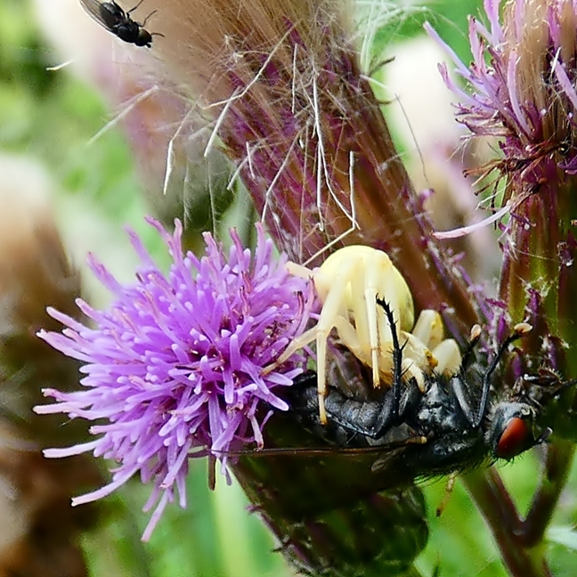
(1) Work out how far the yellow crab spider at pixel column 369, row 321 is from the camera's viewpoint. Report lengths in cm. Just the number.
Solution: 4.7
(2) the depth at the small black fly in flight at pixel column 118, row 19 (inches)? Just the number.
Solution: 2.0
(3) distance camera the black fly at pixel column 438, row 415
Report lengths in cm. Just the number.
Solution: 4.7
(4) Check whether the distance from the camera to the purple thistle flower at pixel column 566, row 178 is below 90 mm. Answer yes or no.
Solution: Yes.
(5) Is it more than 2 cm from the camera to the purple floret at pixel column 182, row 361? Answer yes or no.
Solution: Yes.
